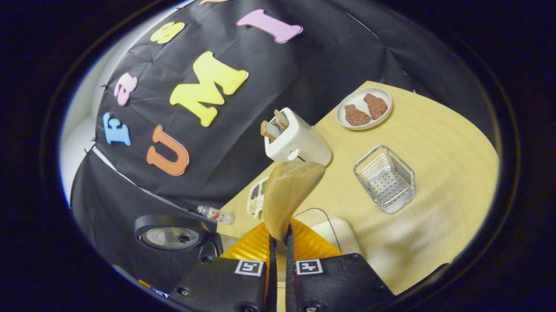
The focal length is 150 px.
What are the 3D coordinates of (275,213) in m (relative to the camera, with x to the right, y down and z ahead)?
(-0.001, 0.044, 0.094)

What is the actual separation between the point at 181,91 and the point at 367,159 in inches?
33.40

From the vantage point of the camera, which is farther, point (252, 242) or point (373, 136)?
point (373, 136)

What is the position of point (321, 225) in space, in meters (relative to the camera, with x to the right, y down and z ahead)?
(0.103, 0.181, 0.300)

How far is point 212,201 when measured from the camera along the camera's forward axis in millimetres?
917

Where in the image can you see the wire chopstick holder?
(384, 178)

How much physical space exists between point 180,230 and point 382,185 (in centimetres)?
50.2

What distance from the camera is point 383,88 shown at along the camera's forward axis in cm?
38.1

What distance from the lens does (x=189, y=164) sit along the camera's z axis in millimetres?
767

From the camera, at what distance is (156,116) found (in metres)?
0.60

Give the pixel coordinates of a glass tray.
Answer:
[329, 228]

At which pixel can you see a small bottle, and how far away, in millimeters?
(214, 214), 586 millimeters

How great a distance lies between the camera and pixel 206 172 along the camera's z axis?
2.633 feet

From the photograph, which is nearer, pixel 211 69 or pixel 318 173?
pixel 318 173

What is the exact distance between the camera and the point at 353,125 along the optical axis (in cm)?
41.4

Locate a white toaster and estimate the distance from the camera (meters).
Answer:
(294,139), 0.358 meters

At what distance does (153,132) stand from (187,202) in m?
0.59

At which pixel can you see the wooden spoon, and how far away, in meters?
(289, 196), 0.088 meters

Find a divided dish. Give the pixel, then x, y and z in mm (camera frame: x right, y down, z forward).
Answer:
(256, 196), at (-91, 196, 614)

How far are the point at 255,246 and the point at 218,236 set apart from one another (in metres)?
0.35

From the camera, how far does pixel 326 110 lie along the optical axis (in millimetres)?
676

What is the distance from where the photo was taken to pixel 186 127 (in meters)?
0.67
